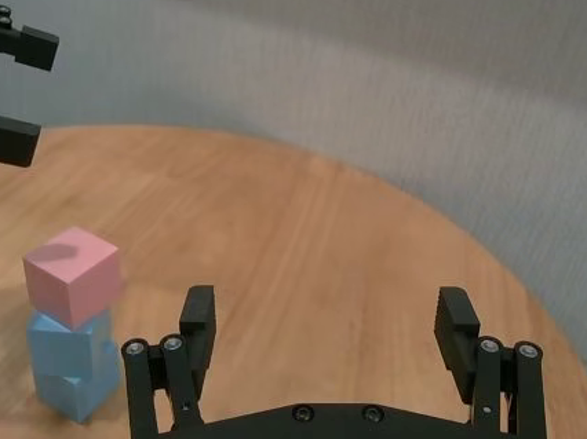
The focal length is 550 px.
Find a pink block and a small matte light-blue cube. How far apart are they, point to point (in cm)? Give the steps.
Pink block: at (72, 273), depth: about 23.4 cm
Small matte light-blue cube: at (62, 351), depth: about 25.3 cm
Offset in the image plane: about 4.3 cm
Depth offset = 25.3 - 23.4 = 1.9 cm
Distance = sqrt(offset in the image plane^2 + depth offset^2) = sqrt(4.3^2 + 1.9^2) = 4.7 cm
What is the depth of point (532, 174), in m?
0.460
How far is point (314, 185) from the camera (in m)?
0.505
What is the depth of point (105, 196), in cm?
45.4
